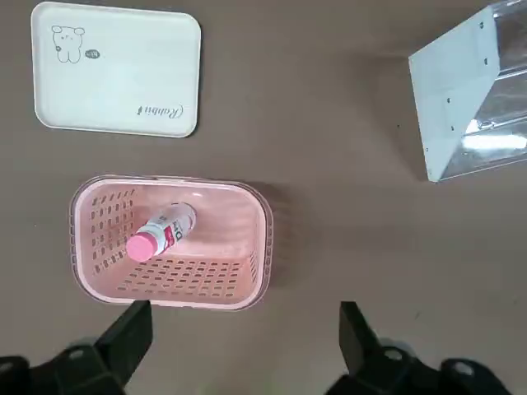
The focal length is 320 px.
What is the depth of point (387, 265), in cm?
65.5
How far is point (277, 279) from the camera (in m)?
0.662
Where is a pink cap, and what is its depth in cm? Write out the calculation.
Pixel: (142, 246)
Opposite edges: (130, 258), (152, 236)
Size in the image = √((152 − 130)² + (258 − 236)²) = 31 px
True size ≈ 4.2 cm
Distance = focal length × true size ÷ size in the image = 320 × 4.2 ÷ 31 = 43.4 cm
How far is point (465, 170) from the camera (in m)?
0.613
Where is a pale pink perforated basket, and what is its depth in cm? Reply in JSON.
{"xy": [218, 267], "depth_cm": 61.4}
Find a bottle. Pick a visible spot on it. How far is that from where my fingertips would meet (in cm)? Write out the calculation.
Where the fingertips would meet: at (248, 305), depth ≈ 15.6 cm
Bottle: at (174, 222), depth ≈ 52.0 cm
Forward = object depth − fingertip depth = 52.0 − 15.6 = 36.4 cm
Right of the fingertips ≈ -13.8 cm
Down from the fingertips ≈ -1.7 cm
Distance = √(forward² + right² + down²) = √(36.4² + (-13.8)² + (-1.7)²) = 39.0 cm
